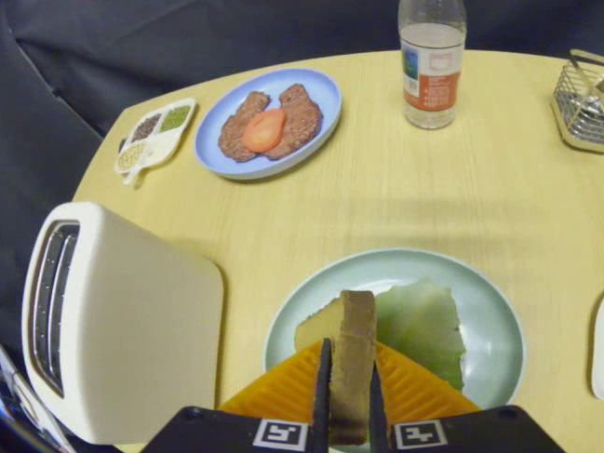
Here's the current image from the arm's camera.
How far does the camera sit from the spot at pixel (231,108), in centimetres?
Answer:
about 41.1 centimetres
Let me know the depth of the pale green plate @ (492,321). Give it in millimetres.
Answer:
about 187 millimetres
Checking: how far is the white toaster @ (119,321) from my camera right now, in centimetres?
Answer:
about 16.4 centimetres
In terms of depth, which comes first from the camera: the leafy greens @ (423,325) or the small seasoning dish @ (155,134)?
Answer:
the leafy greens
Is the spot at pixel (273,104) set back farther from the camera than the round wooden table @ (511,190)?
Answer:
yes
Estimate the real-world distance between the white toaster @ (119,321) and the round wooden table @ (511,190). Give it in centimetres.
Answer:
about 36.1 centimetres
